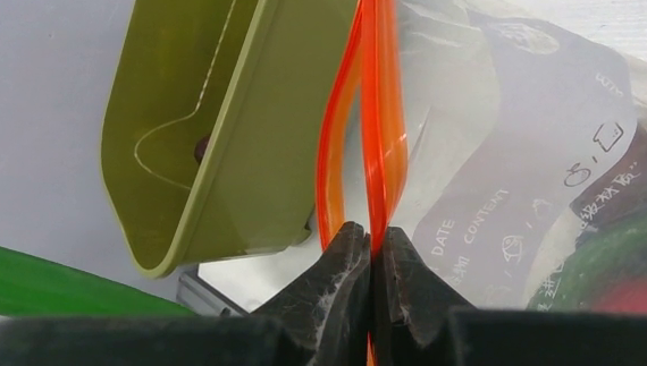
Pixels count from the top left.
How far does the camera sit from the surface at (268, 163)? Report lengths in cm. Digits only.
48.3
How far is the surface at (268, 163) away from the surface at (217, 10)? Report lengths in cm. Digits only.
28.5
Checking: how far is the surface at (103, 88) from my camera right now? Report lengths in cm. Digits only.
70.3
